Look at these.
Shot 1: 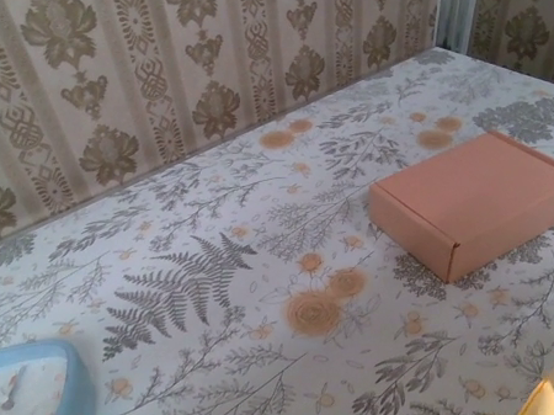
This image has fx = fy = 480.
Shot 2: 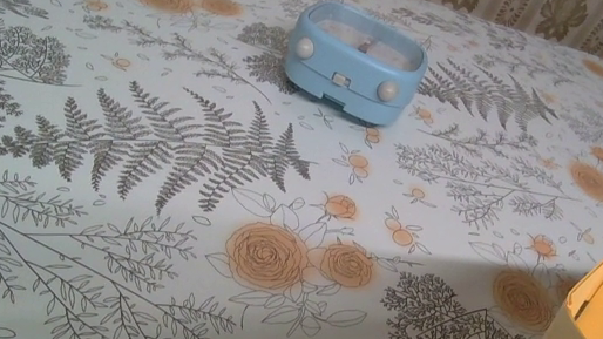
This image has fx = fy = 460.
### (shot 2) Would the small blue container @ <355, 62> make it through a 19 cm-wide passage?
yes

